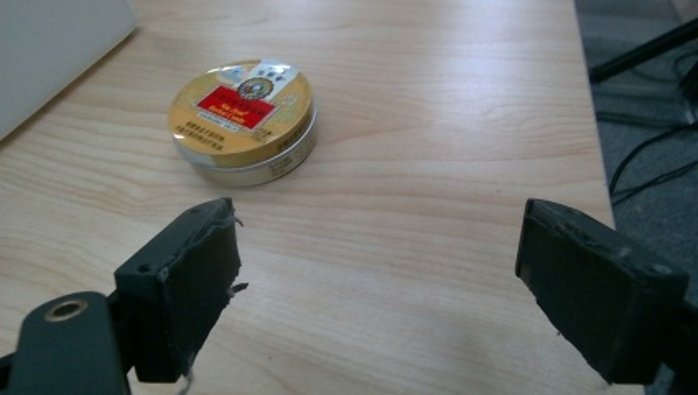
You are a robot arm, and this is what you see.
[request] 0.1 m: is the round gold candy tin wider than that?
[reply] No
